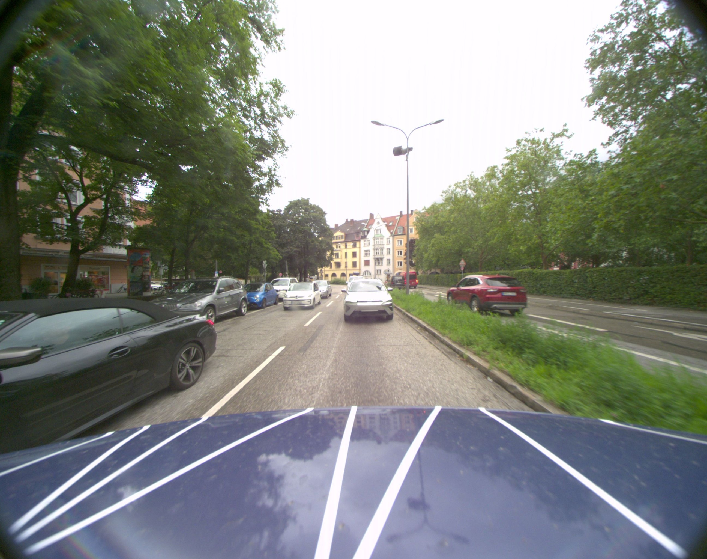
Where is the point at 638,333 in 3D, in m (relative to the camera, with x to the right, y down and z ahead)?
(8.54, 1.56, 7.49)

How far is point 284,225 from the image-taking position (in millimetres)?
40141

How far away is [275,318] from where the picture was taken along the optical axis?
1115 cm

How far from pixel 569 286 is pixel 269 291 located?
60.9 ft

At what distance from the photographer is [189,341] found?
3.76 metres

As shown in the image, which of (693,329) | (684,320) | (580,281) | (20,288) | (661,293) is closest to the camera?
(693,329)

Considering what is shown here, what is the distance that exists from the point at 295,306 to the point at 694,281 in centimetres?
1676

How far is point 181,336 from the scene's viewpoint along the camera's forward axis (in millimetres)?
3657

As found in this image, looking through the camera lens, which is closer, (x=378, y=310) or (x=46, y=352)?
(x=46, y=352)

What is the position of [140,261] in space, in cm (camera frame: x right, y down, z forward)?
(-1610, -154, 1867)

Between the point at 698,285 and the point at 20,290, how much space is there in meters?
24.3

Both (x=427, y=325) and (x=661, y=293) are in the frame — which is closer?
(x=427, y=325)

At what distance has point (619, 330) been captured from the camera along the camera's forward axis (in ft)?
26.4

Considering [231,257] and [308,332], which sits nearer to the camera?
[308,332]

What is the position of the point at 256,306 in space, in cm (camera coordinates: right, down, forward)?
(-527, 128, 1328)

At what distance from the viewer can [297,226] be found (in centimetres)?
4304

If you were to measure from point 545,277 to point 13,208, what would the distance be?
26.4 metres

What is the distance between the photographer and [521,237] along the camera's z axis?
2535 cm

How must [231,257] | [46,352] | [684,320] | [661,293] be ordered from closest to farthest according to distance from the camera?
[46,352]
[684,320]
[661,293]
[231,257]

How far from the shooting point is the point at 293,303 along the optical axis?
1255 cm

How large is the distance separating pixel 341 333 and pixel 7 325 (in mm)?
6221

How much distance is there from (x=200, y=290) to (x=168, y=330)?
7.49 m

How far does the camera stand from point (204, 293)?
9.10 m
